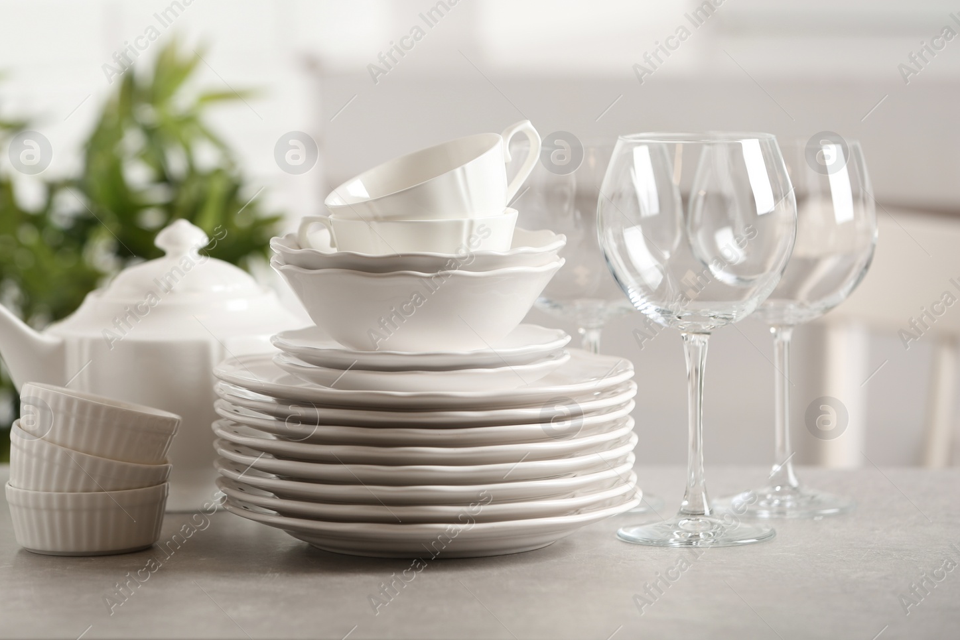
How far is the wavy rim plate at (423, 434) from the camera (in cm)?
151.3
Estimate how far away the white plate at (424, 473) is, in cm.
151.0
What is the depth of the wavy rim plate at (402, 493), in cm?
151.2
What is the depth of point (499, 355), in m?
1.53
